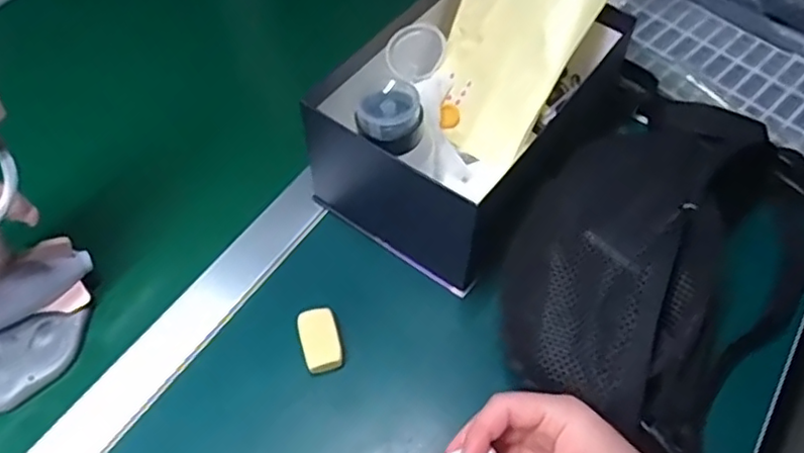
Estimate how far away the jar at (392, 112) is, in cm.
43.8
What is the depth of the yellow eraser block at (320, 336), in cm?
46.0
